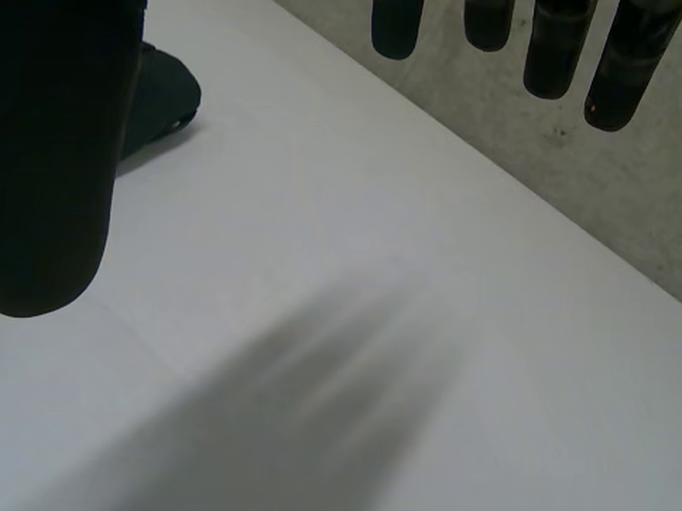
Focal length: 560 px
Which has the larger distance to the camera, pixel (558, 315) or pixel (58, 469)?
Pixel (558, 315) is the farther one.
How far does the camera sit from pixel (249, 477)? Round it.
About 22 centimetres.
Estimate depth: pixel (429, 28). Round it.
Approximately 69 centimetres.
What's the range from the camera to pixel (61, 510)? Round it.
Its depth is about 18 centimetres.
